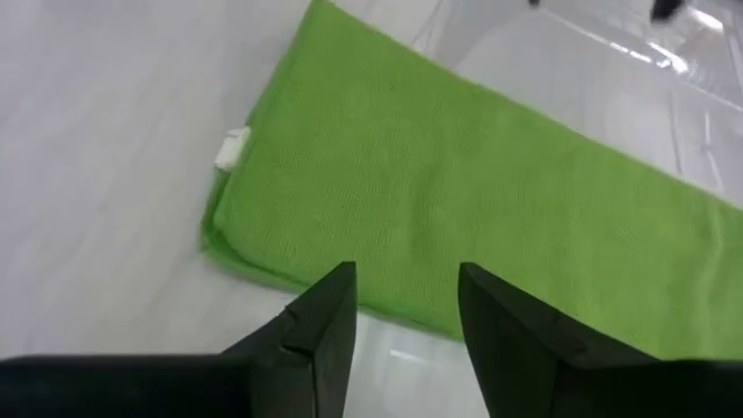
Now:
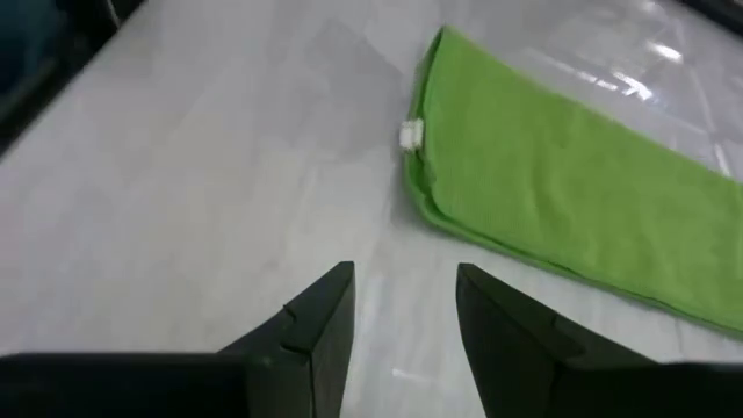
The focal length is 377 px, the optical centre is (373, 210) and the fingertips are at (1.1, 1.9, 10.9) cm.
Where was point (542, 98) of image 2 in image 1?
[454, 90]
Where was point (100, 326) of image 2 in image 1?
out of view
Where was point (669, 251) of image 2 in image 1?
[601, 296]
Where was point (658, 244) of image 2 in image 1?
[586, 286]
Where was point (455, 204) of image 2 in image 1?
[273, 243]
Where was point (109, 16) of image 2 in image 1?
out of view
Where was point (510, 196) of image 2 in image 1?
[367, 229]
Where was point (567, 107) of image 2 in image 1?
[487, 102]
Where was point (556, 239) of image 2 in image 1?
[434, 288]
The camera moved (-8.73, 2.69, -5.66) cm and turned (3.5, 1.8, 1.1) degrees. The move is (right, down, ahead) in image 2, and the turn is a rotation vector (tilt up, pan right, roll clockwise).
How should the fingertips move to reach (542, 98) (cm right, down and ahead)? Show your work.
Same point in image 1: (454, 90)
Lens distortion: small
With the camera's turn undone = (454, 90) rotated by (-3.5, -1.8, -1.1) degrees = (438, 114)
Parallax in x = 438 - 542 = -104 px
Pixels from centre = 438 - 373 = 65 px
Depth = (focal length · move right - pixels from centre · move ahead) / parallax = (377 · (-8.73) - 65 · (-5.66)) / (-104) = (-3291.21 - (-367.9)) / (-104) = -2923.31 / (-104) = 28.1 cm
Right of the camera ≈ 12.7 cm
Down from the camera ≈ -8.5 cm
From the fingertips = (right, down, depth) - fingertips = (12.7, -8.5, 28.1) - (1.1, 1.9, 10.9) = (11.6, -10.4, 17.2) cm
If I closed now, would that point be between the fingertips? no
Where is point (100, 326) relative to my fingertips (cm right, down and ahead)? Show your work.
Same point in image 1: out of view, so can't triangulate
Estimated depth ≈ 14.2 cm
Right of the camera = (x - centre x) · depth / focal length = (100 - 373) · 14.2 / 377 = -10.3 cm
Down from the camera = (y - centre y) · depth / focal length = (326 - 210) · 14.2 / 377 = 4.4 cm
From the fingertips = (right, down, depth) - fingertips = (-10.3, 4.4, 14.2) - (1.1, 1.9, 10.9) = (-11.4, 2.5, 3.3) cm
If I closed now, would that point be between the fingertips? no
